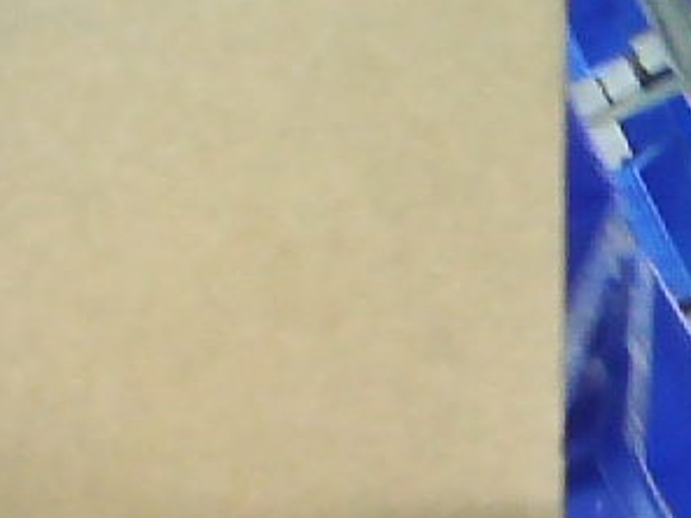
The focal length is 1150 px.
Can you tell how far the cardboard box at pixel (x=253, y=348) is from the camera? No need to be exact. 9 centimeters
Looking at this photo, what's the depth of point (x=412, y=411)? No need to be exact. 9 centimeters
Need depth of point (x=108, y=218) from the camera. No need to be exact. 9 centimeters
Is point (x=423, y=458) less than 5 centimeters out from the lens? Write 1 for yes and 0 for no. 0
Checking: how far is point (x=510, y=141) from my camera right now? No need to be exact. 10 centimeters
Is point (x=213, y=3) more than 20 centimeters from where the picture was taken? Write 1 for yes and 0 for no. 0
